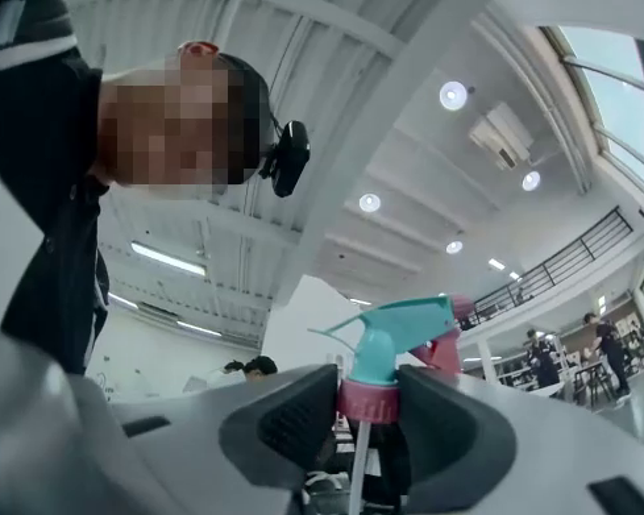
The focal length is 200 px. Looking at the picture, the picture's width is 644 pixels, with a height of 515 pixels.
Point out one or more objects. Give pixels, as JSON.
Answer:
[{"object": "white dip tube", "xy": [352, 514]}, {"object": "pink collar", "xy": [369, 399]}]

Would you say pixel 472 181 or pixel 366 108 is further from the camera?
pixel 472 181

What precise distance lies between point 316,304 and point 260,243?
79.04 inches

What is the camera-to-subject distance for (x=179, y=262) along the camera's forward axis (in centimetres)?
249.2

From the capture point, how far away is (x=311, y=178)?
1.771 m

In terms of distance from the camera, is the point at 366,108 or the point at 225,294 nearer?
the point at 366,108

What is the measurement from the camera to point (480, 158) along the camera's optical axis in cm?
344.1

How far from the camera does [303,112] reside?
53.13 inches

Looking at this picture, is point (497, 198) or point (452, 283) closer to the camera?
point (497, 198)

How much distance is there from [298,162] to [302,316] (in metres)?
3.688

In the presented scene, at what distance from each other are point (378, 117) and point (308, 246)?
1.375 meters

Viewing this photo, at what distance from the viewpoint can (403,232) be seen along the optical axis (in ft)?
18.807

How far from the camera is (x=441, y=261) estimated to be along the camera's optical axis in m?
6.052

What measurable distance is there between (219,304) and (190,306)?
1.081 metres

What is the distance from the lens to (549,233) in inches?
120.11

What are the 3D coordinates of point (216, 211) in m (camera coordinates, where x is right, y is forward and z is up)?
(-1.161, 2.127, 0.501)

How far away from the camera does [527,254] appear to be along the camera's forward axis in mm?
3709

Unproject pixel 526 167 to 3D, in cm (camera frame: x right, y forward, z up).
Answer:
(481.2, 307.1, 233.8)
